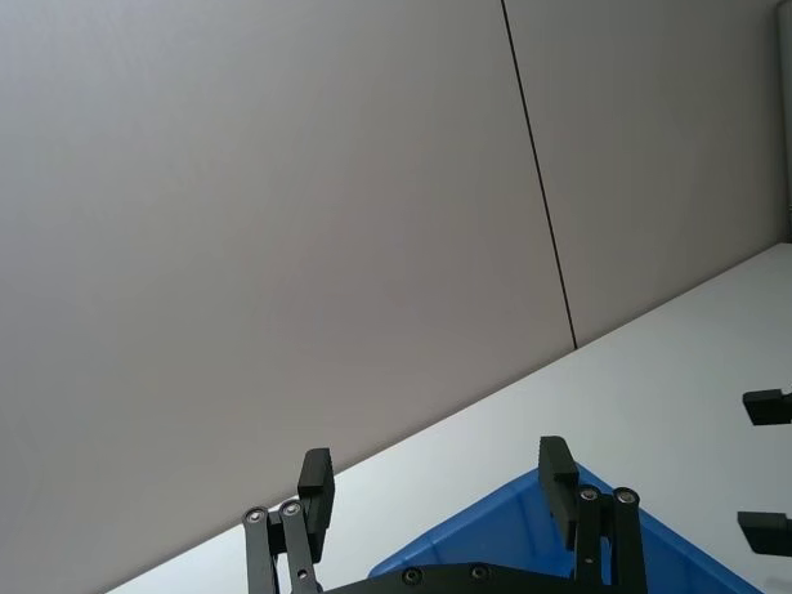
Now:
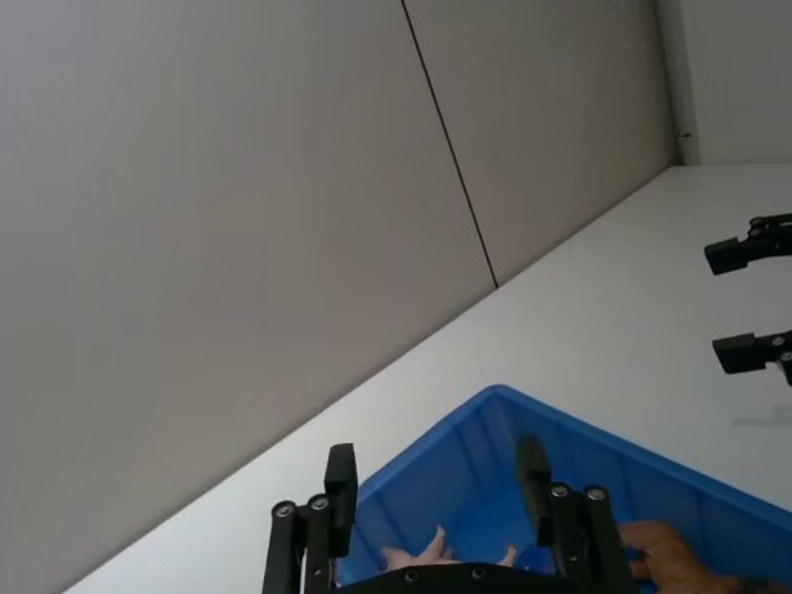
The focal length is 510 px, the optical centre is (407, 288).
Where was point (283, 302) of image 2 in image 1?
[365, 336]
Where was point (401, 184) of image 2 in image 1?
[491, 236]
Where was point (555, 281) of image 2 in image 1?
[637, 350]
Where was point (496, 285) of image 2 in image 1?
[575, 345]
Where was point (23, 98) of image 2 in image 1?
[172, 133]
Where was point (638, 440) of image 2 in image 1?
[708, 540]
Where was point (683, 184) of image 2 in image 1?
[791, 265]
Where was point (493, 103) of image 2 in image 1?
[594, 165]
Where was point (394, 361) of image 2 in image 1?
[462, 406]
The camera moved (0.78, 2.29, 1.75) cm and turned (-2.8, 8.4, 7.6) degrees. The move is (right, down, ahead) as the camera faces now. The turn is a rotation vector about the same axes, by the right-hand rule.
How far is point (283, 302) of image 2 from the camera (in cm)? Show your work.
Match in image 1: (365, 336)
Lens distortion: small
Corrected for the turn = (365, 336) rotated by (2.8, -8.4, -7.6) degrees = (294, 322)
Shift in y = 322 - 302 = 20 px
Pixels from centre = 322 - 288 = 34 px
Depth = (focal length · move down - pixels from centre · move ahead) / shift = (510 · 2.29 - 34 · 1.75) / 20 = (1167.9 - 59.5) / 20 = 1108.4 / 20 = 55.4 cm
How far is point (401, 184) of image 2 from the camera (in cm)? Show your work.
Match in image 1: (491, 236)
Lens distortion: small
Corrected for the turn = (491, 236) rotated by (2.8, -8.4, -7.6) degrees = (407, 206)
Shift in y = 206 - 184 = 22 px
Pixels from centre = 206 - 288 = -82 px
Depth = (focal length · move down - pixels from centre · move ahead) / shift = (510 · 2.29 - (-82) · 1.75) / 22 = (1167.9 - (-143.5)) / 22 = 1311.4 / 22 = 59.6 cm
